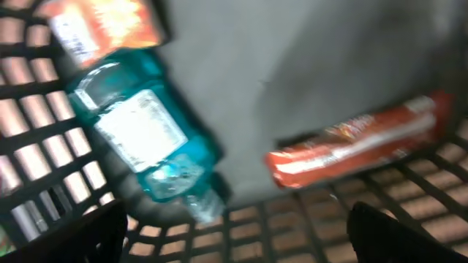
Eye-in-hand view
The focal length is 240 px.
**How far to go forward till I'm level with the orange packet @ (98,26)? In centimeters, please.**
13.4 centimeters

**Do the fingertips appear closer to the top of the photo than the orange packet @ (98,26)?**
no

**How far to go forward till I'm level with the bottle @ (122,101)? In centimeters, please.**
12.1 centimeters

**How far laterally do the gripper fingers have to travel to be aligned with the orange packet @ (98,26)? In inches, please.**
left by 4.3 inches

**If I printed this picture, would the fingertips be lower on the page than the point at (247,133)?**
yes

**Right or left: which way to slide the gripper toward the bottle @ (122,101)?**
left

